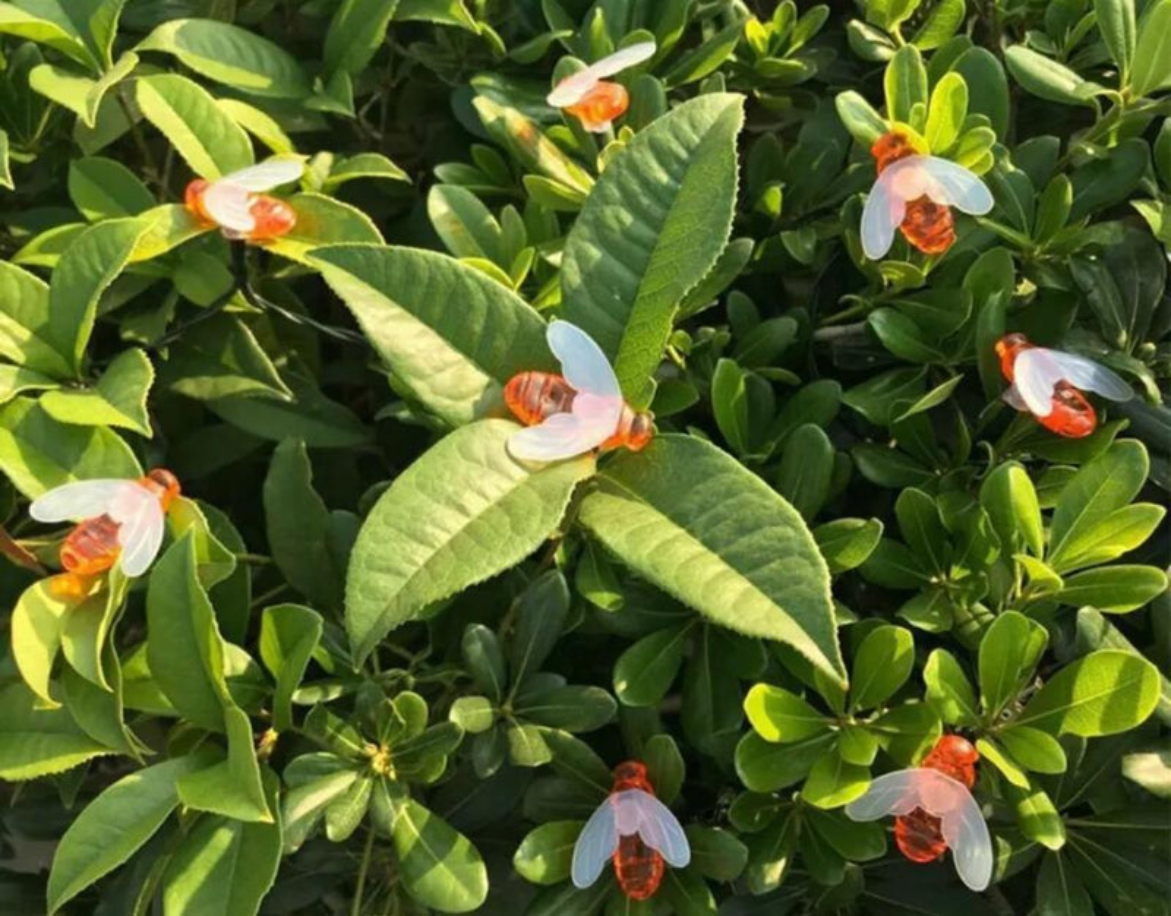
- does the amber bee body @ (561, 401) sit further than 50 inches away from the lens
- No
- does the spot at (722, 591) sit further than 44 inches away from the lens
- No
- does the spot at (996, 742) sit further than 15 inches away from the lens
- Yes
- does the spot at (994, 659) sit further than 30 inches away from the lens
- No
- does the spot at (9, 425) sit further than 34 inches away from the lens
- No
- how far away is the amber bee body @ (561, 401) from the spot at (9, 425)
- The actual distance between the spot at (9, 425) and the amber bee body @ (561, 401) is close to 0.170 metres.
